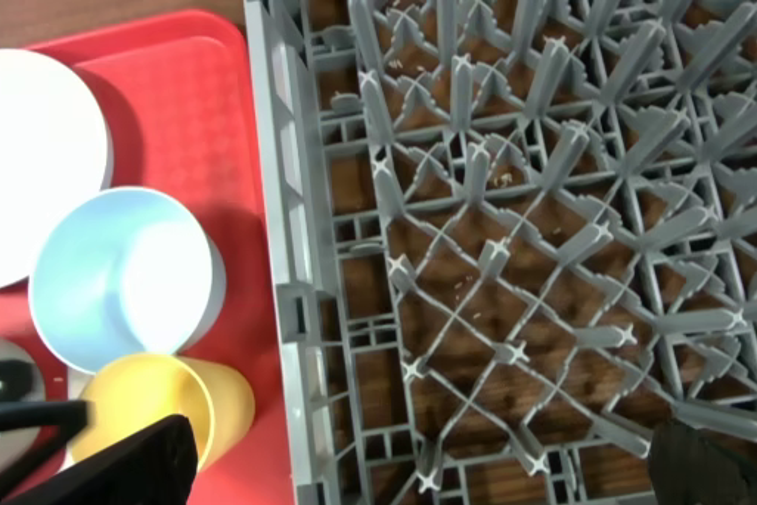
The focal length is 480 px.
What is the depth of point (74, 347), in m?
0.302
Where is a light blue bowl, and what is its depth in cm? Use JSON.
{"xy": [129, 273], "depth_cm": 33.9}
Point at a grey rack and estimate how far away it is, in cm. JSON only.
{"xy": [611, 161], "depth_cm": 32.1}
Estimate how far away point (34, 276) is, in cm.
29.9
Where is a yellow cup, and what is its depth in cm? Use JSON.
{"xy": [149, 386], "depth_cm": 29.3}
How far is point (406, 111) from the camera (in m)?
0.333
